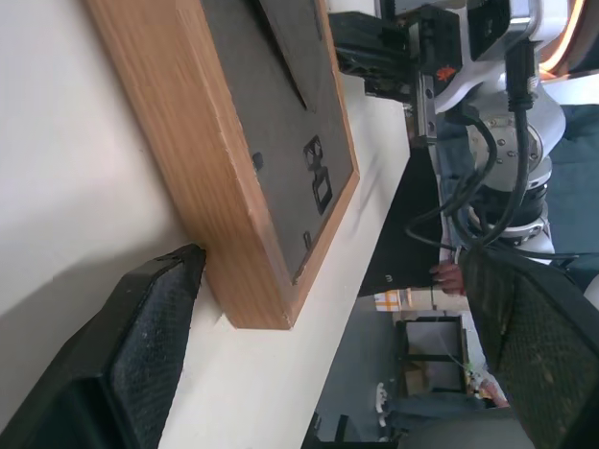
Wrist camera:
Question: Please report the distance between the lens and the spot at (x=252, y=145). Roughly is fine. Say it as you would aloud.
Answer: ninety-nine millimetres

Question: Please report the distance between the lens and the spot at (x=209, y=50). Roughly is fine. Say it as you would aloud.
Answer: eighty-six millimetres

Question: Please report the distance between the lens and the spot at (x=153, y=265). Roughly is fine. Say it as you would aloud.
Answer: seventy-nine millimetres

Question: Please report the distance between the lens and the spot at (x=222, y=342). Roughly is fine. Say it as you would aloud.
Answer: one hundred twenty-nine millimetres

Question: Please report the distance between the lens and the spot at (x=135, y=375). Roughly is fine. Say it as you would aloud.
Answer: sixty-three millimetres

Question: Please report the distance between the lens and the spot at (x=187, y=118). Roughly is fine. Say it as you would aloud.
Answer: eighty-eight millimetres

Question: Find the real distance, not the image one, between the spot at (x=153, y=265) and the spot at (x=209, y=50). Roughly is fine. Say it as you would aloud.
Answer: fifty millimetres

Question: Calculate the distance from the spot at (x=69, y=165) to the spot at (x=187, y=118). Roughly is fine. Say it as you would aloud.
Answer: twenty-eight millimetres

